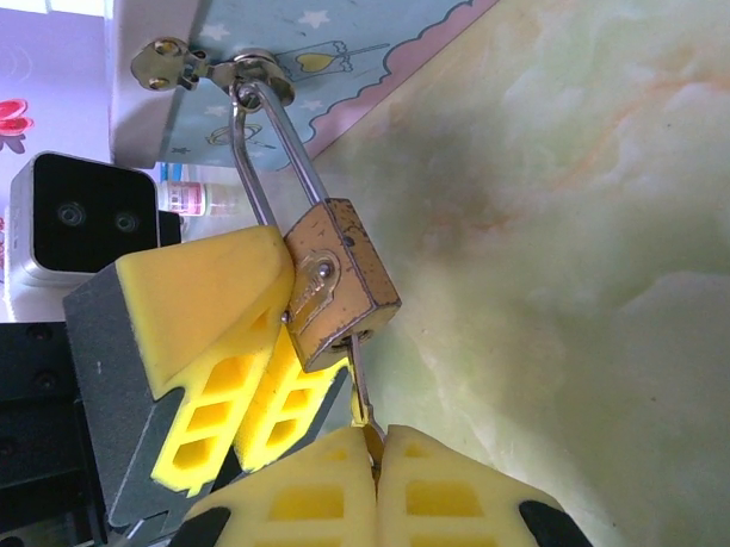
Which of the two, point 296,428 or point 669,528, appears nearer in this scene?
point 669,528

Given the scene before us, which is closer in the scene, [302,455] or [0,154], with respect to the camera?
[302,455]

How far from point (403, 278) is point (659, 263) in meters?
0.073

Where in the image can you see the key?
(360, 387)

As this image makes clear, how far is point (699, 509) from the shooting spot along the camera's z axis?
7.0 cm

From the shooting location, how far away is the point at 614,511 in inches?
3.23

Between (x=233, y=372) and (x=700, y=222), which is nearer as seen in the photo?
(x=700, y=222)

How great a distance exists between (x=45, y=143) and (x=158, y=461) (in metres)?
0.708

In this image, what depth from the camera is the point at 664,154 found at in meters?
0.073

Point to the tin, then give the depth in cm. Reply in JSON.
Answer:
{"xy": [352, 32], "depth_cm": 11.0}

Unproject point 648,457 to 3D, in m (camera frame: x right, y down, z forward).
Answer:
(0.047, 0.031, 0.077)

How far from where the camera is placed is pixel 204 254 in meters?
0.099

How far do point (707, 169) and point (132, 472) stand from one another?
11.7 centimetres

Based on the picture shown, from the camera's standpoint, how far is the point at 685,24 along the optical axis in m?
0.069

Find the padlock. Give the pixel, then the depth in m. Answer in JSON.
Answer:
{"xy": [340, 283], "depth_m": 0.094}

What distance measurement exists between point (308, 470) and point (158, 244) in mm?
130

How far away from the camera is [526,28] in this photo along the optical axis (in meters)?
0.095

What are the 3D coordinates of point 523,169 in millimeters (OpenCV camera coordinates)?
(33, -22, 98)

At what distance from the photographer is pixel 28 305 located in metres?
0.153

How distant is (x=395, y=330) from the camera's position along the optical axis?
0.143m
